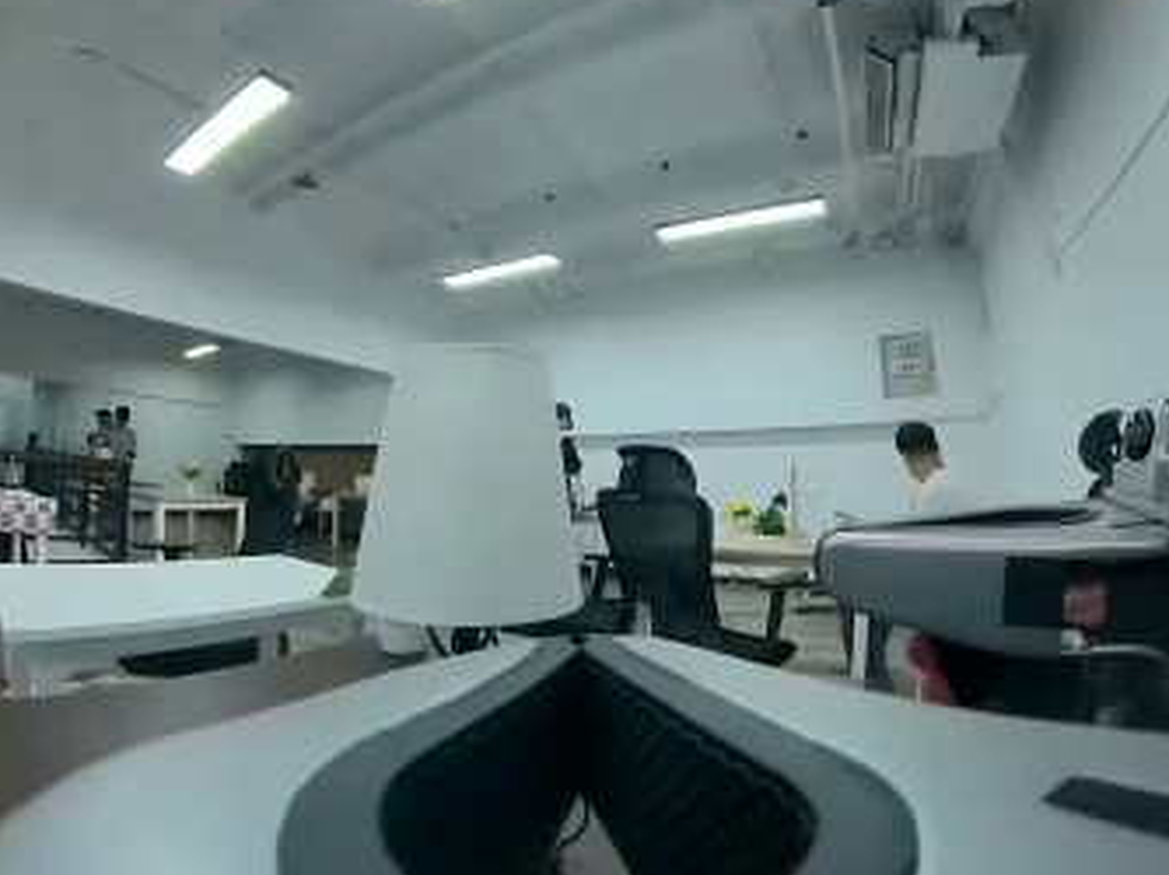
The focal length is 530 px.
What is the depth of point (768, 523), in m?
2.469
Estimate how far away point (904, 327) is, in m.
4.061
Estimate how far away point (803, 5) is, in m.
2.173
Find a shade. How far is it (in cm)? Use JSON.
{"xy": [467, 533], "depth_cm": 30.3}
